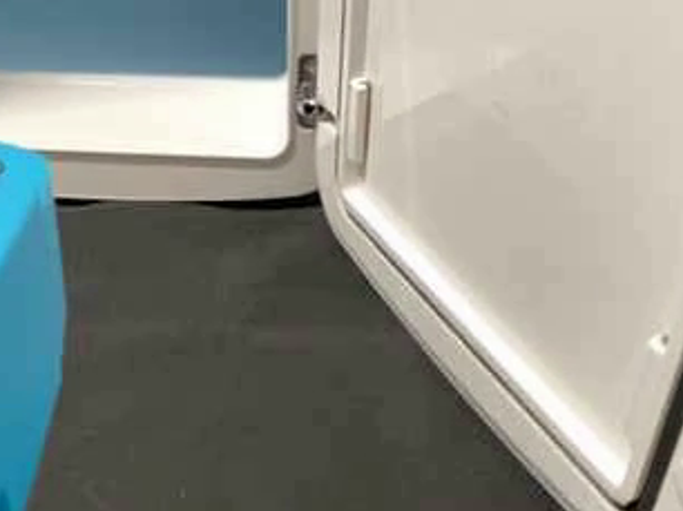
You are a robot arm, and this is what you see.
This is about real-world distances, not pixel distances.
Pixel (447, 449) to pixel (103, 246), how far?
8.0 in
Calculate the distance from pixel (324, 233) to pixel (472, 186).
5.4 in
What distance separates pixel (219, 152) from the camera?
19.1 in
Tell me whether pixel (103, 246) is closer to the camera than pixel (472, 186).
no
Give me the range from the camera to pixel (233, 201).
19.6 in
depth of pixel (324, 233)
18.7 in
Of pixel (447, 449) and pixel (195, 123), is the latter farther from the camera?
yes
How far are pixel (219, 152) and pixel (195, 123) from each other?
1.3 in
